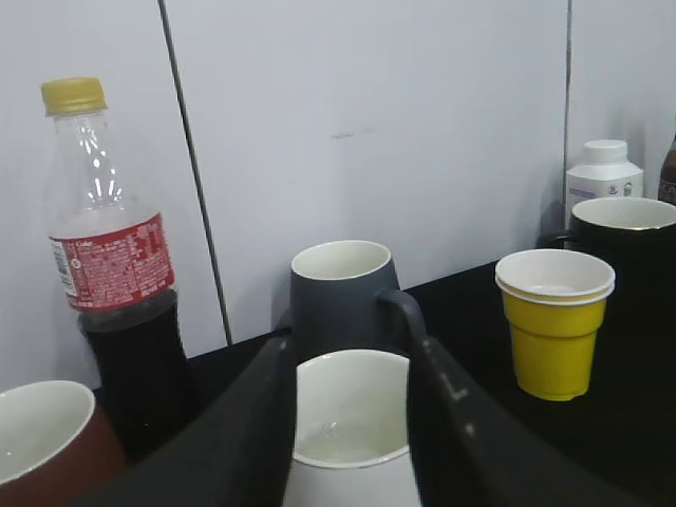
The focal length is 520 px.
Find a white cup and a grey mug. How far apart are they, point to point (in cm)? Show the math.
White cup: at (370, 465), depth: about 20.4 cm
Grey mug: at (349, 301), depth: about 37.1 cm
Offset across the image: about 4.3 cm
Depth offset = 37.1 - 20.4 = 16.7 cm
Straight-line distance = sqrt(offset across the image^2 + depth offset^2) = sqrt(4.3^2 + 16.7^2) = 17.2 cm
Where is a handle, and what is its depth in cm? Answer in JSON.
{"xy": [555, 240], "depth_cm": 44.1}
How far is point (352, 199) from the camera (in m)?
0.481
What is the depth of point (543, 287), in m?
0.386
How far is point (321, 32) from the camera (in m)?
0.433
